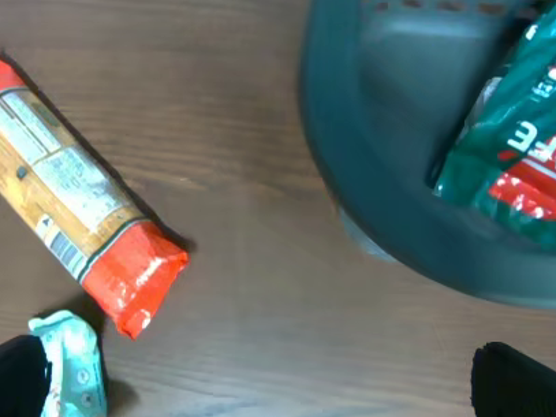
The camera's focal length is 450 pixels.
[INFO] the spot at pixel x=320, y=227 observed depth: 41.0 cm
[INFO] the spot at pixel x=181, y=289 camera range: 39.5 cm
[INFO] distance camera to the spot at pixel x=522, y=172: 34.6 cm
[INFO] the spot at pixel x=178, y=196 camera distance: 41.3 cm
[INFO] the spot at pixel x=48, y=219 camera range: 37.2 cm
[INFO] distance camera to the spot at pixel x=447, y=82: 41.7 cm
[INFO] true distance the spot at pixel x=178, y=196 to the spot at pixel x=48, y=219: 11.3 cm
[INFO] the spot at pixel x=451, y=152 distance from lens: 36.8 cm
